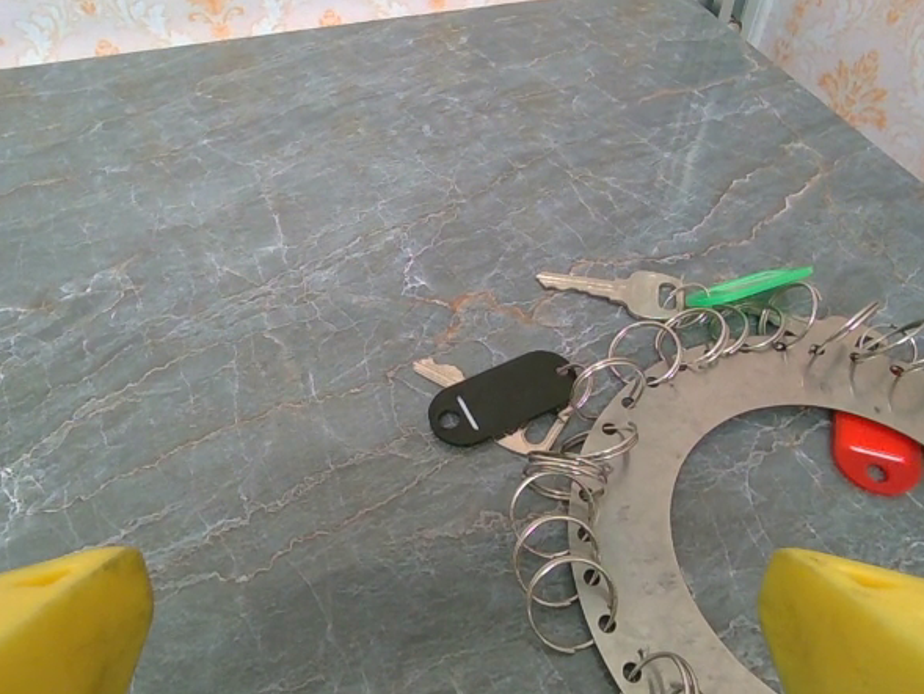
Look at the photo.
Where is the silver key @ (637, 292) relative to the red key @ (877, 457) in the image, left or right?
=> left
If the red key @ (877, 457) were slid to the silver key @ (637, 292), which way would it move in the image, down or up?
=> up
